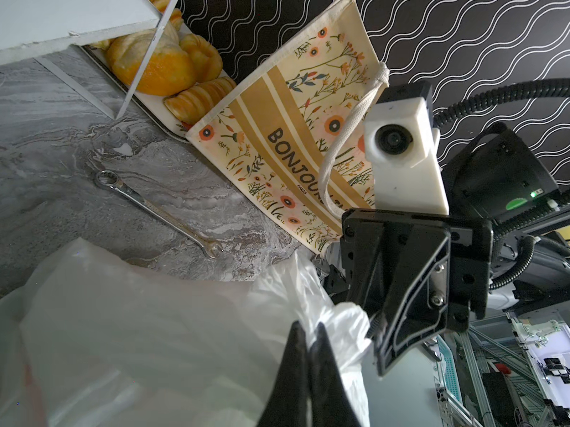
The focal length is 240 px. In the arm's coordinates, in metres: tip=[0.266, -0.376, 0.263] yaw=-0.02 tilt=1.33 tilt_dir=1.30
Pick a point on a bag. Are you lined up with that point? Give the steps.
Bag: at (345, 330)
Going straight down, the gripper lands at: (282, 347)
Offset right in the image: about 0.016 m
Offset up in the image: about 0.004 m
Image right, in the arm's axes = (cos(yaw), sin(yaw)) = (cos(-0.02), sin(-0.02)) = (1.000, -0.020)
Image up, in the arm's axes = (-sin(yaw), cos(yaw)) = (0.020, 1.000)
Move = offset right * image right + offset up * image up = 0.016 * (1.000, -0.020) + 0.004 * (0.020, 1.000) = (0.016, 0.004) m
Target = tip + move = (0.266, -0.376) + (0.016, 0.004) = (0.282, -0.372) m
Length of the move = sqrt(0.016^2 + 0.004^2) = 0.016 m
Lined up (within 0.02 m)? 0.016 < 0.02, so yes
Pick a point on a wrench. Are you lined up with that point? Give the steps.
Wrench: at (152, 209)
Going straight down, the gripper lands at: (282, 347)
Offset right in the image: about -0.051 m
Offset up in the image: about 0.187 m
Image right, in the arm's axes = (cos(yaw), sin(yaw)) = (cos(-0.02), sin(-0.02)) = (1.000, -0.020)
Image up, in the arm's axes = (-sin(yaw), cos(yaw)) = (0.020, 1.000)
Move = offset right * image right + offset up * image up = -0.051 * (1.000, -0.020) + 0.187 * (0.020, 1.000) = (-0.047, 0.188) m
Target = tip + move = (0.266, -0.376) + (-0.047, 0.188) = (0.219, -0.188) m
Length of the move = sqrt((-0.047)^2 + 0.188^2) = 0.194 m
Lined up (within 0.02 m)? 0.194 >= 0.02, so no
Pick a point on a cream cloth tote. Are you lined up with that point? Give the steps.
Cream cloth tote: at (289, 121)
Going straight down, the gripper lands at: (282, 347)
Offset right in the image: about 0.035 m
Offset up in the image: about 0.294 m
Image right, in the arm's axes = (cos(yaw), sin(yaw)) = (cos(-0.02), sin(-0.02)) = (1.000, -0.020)
Image up, in the arm's axes = (-sin(yaw), cos(yaw)) = (0.020, 1.000)
Move = offset right * image right + offset up * image up = 0.035 * (1.000, -0.020) + 0.294 * (0.020, 1.000) = (0.041, 0.293) m
Target = tip + move = (0.266, -0.376) + (0.041, 0.293) = (0.307, -0.083) m
Length of the move = sqrt(0.041^2 + 0.293^2) = 0.296 m
Lined up (within 0.02 m)? 0.296 >= 0.02, so no
